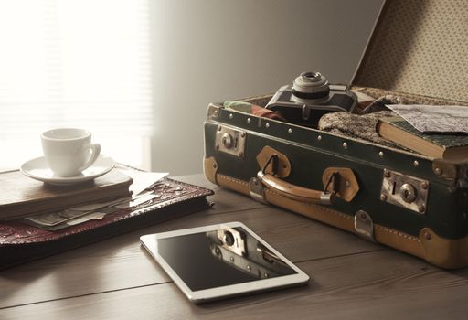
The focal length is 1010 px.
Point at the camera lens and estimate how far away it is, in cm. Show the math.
Position in the image: (311, 86)
Edge pixels: (292, 85), (329, 88)
Size in pixels = √((329 - 292)² + (88 - 85)²) = 37 px
Real size ≈ 5.6 cm
Depth = focal length × real size / size in pixels = 1010 × 5.6 / 37 = 152.9 cm
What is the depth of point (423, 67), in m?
1.74
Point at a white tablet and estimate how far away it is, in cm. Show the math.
Position in the image: (220, 261)
Edge pixels: (142, 242), (308, 277)
Size in pixels = √((308 - 142)² + (277 - 242)²) = 170 px
Real size ≈ 21.2 cm
Depth = focal length × real size / size in pixels = 1010 × 21.2 / 170 = 126.0 cm
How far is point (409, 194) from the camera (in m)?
1.28
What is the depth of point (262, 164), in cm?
149.3
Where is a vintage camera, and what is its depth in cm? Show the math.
Position in the image: (312, 100)
Edge pixels: (267, 104), (356, 96)
Size in pixels = √((356 - 267)² + (104 - 96)²) = 89 px
Real size ≈ 13.6 cm
Depth = focal length × real size / size in pixels = 1010 × 13.6 / 89 = 154.3 cm
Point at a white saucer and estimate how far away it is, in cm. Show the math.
Position in the image: (53, 179)
Edge pixels: (22, 172), (114, 165)
Size in pixels = √((114 - 22)² + (172 - 165)²) = 92 px
Real size ≈ 13.0 cm
Depth = focal length × real size / size in pixels = 1010 × 13.0 / 92 = 142.7 cm
